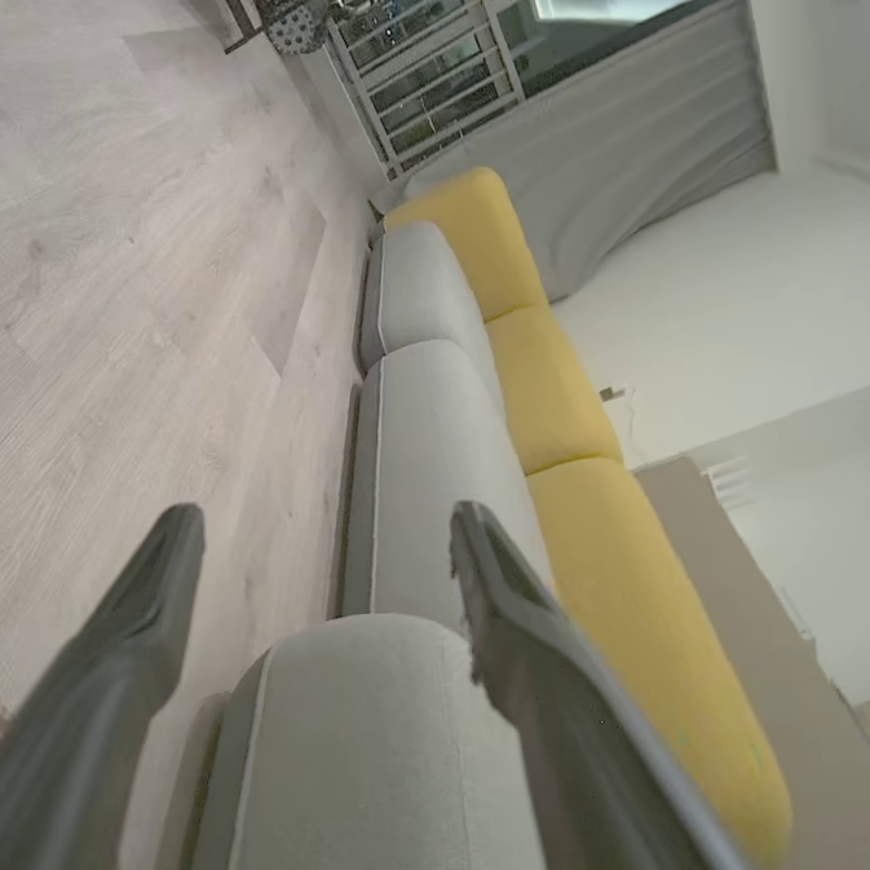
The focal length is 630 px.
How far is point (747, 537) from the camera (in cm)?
217.0
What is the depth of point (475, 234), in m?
2.837
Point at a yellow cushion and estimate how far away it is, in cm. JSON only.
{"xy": [466, 204], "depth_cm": 280.3}
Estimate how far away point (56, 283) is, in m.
0.840
